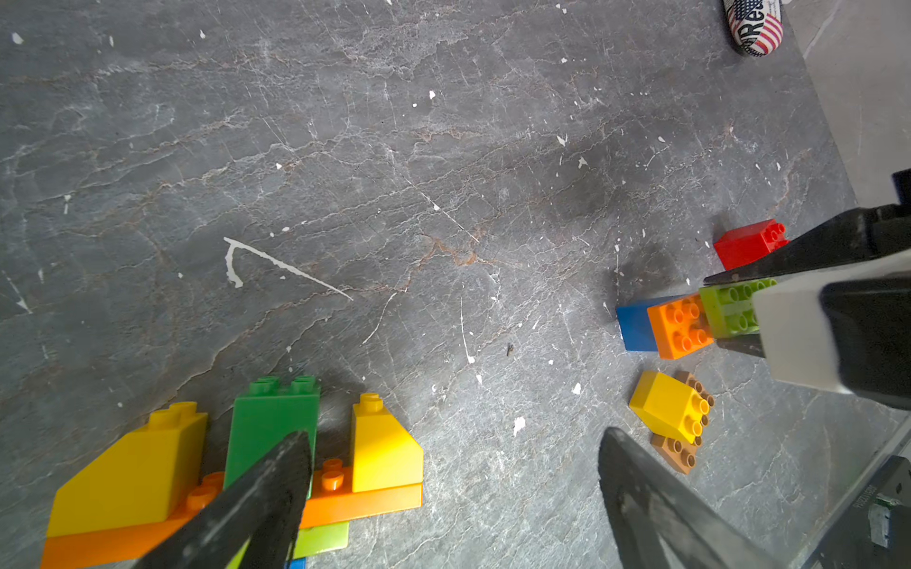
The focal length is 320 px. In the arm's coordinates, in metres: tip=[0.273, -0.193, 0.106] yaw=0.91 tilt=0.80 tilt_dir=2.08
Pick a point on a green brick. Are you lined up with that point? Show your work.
Green brick: at (726, 301)
Going straight down, the gripper lands at: (394, 409)
Offset right in the image ≈ 0.183 m
Offset up in the image ≈ 0.056 m
Image right, in the arm's axes = (cos(yaw), sin(yaw)) = (cos(0.91), sin(0.91)) = (0.614, 0.790)
Image up, in the arm's axes = (-sin(yaw), cos(yaw)) = (-0.790, 0.614)
Move = offset right × image right + offset up × image up = 0.183 × (0.614, 0.790) + 0.056 × (-0.790, 0.614) = (0.068, 0.179) m
New position = tip + move = (0.273, -0.193) + (0.068, 0.179) = (0.341, -0.014) m
Distance to move = √(0.068² + 0.179²) = 0.191 m
Lined up (within 0.02 m)? 0.191 ≥ 0.02, so no
